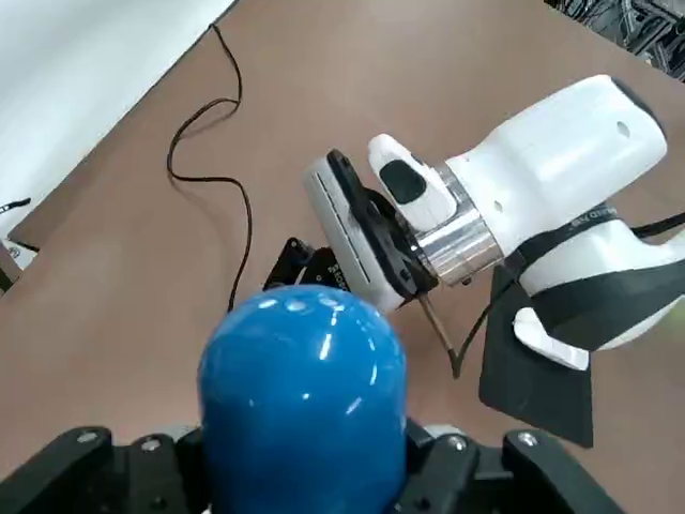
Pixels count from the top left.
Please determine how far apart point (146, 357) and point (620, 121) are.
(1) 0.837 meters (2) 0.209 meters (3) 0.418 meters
3
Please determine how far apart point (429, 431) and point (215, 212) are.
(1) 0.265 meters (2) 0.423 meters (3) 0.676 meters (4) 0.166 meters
2
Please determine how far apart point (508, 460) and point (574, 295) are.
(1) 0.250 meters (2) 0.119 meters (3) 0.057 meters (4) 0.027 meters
1
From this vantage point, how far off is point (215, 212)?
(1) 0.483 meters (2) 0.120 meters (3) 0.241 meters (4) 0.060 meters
1
